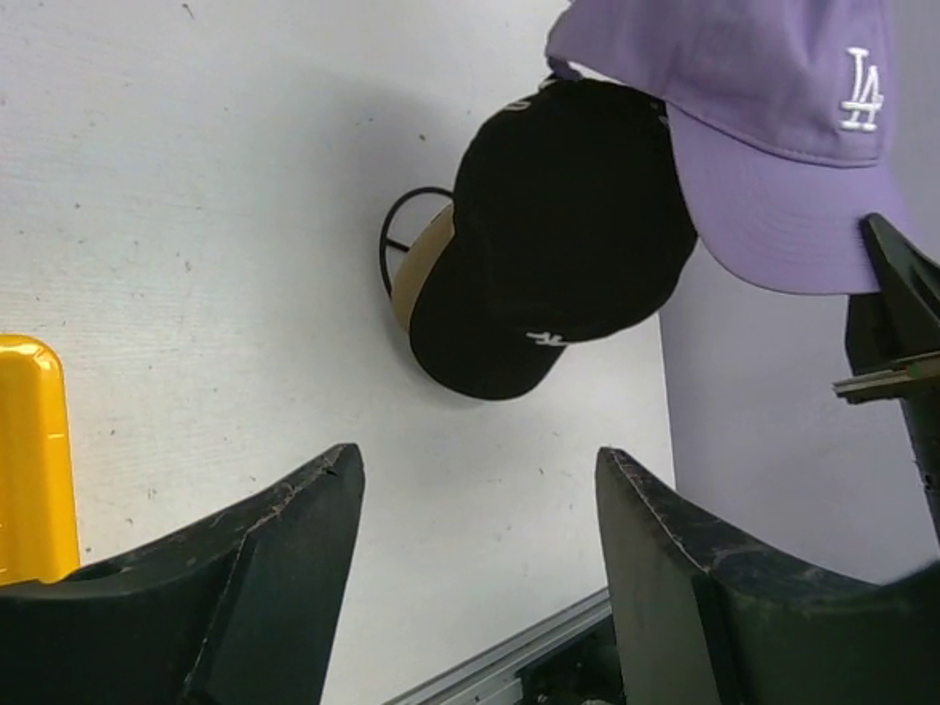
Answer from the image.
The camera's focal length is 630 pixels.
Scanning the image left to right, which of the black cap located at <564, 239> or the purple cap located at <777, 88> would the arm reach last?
the purple cap
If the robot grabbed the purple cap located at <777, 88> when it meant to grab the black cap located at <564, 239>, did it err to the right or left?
right
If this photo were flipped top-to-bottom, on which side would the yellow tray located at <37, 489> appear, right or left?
left
